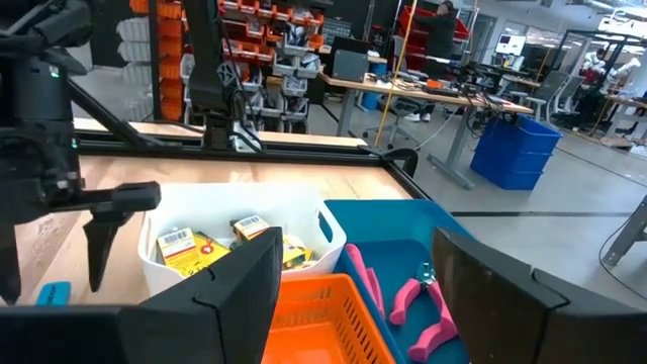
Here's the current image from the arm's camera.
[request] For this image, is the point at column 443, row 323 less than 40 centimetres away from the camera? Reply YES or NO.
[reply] YES.
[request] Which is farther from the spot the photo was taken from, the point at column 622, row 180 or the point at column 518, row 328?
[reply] My answer is the point at column 622, row 180.
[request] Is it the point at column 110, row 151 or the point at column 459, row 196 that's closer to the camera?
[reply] The point at column 110, row 151, it seems.
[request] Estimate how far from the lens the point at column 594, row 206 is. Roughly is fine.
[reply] Roughly 309 centimetres.
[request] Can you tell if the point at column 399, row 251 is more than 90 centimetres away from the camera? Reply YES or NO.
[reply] NO.
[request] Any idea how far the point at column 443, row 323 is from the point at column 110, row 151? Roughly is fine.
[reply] About 58 centimetres.
